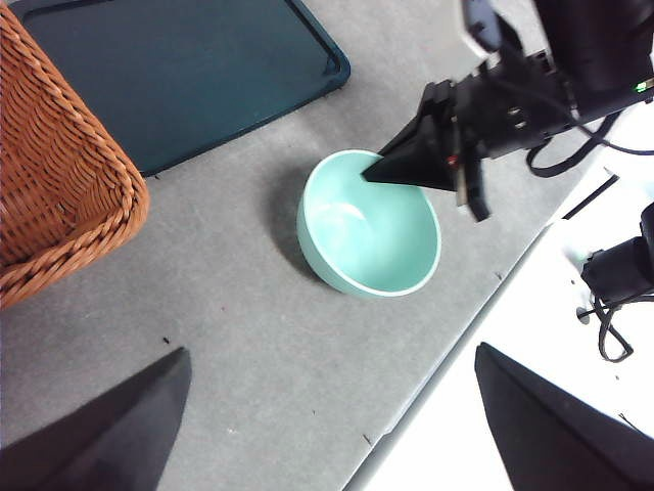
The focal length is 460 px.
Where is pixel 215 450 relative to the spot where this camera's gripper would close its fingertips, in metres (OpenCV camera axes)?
(-0.076, 0.099, 0.170)

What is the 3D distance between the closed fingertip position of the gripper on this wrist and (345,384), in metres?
0.238

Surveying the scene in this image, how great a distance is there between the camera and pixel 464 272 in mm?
447

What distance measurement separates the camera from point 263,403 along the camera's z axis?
31.7cm

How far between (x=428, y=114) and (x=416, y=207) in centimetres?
7.4

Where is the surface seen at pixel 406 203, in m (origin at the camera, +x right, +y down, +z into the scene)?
(0.060, -0.036, 0.387)

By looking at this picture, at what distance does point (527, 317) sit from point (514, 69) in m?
0.261

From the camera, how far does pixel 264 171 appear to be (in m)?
0.392

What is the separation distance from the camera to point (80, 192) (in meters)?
0.287

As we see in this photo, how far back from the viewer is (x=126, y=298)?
0.305 meters

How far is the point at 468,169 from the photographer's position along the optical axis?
32.7 centimetres

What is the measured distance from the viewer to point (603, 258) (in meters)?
0.511

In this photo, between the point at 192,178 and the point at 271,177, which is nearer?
the point at 192,178

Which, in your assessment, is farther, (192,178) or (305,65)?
(305,65)

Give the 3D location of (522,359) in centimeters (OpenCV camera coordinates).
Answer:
(17.6, 10.6, 43.6)

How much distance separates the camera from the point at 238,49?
0.429 m

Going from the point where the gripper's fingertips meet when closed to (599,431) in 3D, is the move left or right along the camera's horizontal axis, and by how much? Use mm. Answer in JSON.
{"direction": "right", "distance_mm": 44}

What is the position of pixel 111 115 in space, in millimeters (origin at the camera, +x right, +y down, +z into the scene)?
(-166, -98, 347)

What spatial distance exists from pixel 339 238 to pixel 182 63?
19.9cm

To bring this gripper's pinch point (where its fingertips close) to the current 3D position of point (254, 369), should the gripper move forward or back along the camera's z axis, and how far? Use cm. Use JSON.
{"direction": "forward", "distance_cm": 20.1}

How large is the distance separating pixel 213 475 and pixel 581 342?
383mm

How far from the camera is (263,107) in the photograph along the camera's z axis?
414 mm

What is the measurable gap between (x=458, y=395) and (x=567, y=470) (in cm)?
32.5

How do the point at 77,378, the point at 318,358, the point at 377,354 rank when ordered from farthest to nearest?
the point at 377,354
the point at 318,358
the point at 77,378

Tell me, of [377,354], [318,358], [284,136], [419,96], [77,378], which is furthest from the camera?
[419,96]

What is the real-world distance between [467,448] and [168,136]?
0.341 metres

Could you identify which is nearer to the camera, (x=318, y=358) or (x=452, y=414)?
(x=318, y=358)
